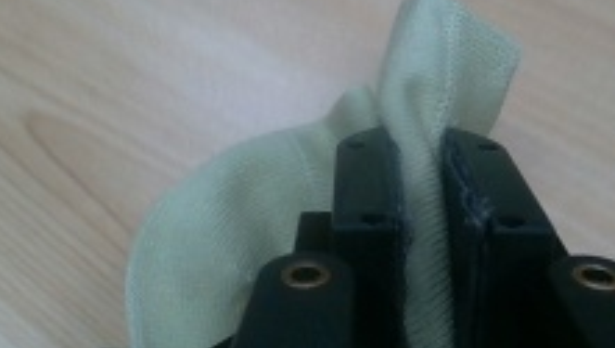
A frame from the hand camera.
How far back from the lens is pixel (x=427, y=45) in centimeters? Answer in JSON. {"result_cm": 11.7}
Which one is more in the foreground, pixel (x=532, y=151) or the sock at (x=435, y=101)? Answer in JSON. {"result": "sock at (x=435, y=101)"}
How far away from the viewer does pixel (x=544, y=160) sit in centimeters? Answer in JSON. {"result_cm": 15.4}
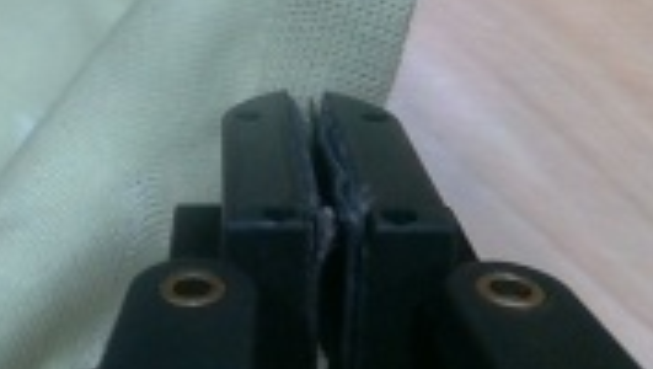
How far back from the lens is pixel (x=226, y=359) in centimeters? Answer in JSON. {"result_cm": 6.3}
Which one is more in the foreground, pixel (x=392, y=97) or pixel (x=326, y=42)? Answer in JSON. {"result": "pixel (x=326, y=42)"}
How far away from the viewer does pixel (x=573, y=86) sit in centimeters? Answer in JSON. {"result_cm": 17.0}
